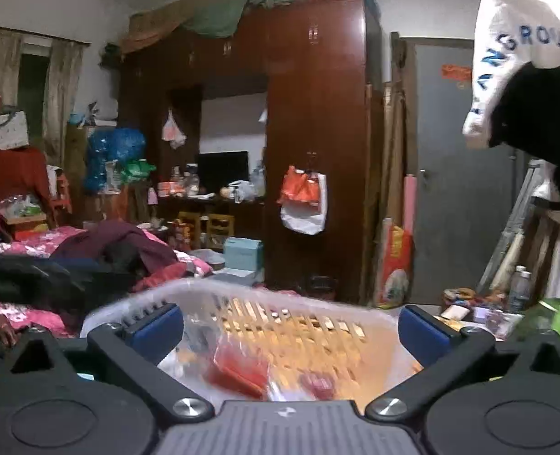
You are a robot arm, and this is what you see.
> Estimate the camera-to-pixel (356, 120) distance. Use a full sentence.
From the viewpoint of this photo, pixel (356, 120) is 2.25 m away.
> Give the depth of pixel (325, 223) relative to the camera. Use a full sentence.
Seen from the camera, pixel (325, 223) lies at a depth of 2.46 m.
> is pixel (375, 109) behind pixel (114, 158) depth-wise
No
